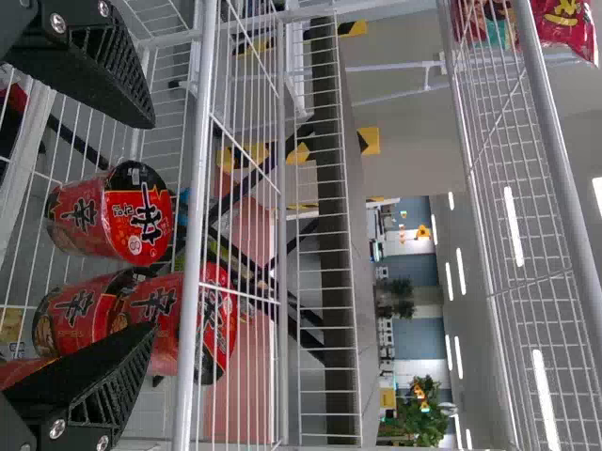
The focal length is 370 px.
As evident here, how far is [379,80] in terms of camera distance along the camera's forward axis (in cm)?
172.3

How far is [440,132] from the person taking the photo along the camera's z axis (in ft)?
5.163

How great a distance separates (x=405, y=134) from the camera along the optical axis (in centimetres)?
161.6

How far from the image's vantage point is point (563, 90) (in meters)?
1.489

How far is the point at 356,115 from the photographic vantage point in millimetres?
1702
